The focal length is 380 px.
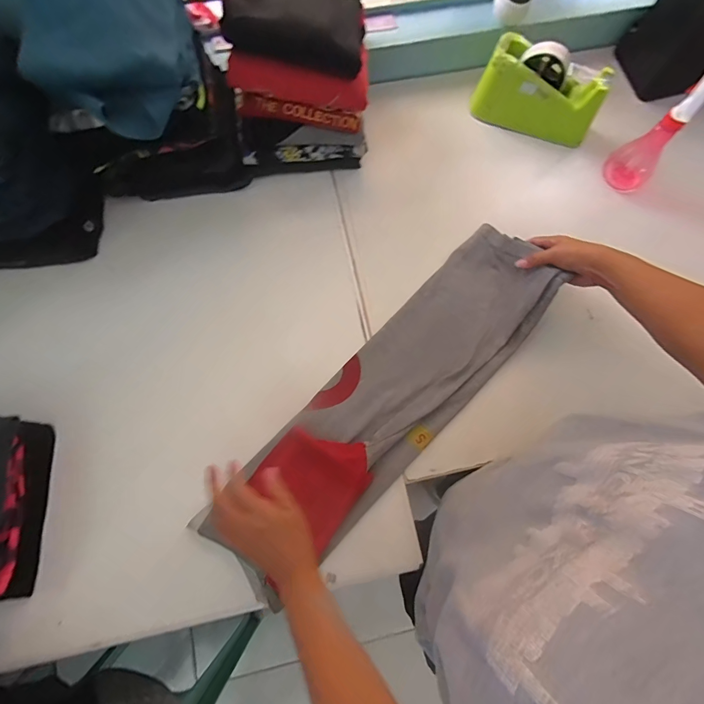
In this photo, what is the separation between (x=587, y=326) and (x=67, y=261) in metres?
0.820

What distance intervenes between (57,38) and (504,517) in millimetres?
679

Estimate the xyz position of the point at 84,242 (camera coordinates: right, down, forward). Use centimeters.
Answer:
(-41.8, -17.1, 58.8)

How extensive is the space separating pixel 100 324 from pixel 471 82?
0.750m

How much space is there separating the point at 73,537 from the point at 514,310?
27.65 inches

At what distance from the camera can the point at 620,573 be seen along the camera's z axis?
0.224 meters

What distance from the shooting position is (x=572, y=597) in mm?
228

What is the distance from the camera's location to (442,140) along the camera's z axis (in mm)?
699

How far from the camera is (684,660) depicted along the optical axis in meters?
0.174

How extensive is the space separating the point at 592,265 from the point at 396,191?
35.1 cm

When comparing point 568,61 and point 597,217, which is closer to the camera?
point 568,61

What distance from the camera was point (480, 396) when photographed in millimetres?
568

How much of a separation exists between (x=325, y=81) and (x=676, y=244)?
0.618 meters

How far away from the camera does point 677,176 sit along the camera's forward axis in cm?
63.1

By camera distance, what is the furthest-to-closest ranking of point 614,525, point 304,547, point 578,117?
point 578,117 > point 304,547 > point 614,525

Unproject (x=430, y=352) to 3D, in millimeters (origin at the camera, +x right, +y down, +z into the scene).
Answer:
(120, 0, 579)

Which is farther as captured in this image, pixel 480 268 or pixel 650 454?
pixel 480 268

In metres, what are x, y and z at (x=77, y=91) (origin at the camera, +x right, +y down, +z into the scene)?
(-0.310, -0.295, 0.427)

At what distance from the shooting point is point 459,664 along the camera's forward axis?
27.1cm

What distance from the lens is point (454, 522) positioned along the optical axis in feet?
1.398

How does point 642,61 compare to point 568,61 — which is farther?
point 642,61

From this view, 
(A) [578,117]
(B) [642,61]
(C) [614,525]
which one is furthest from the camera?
(B) [642,61]

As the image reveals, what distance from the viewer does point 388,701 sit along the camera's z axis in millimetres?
316
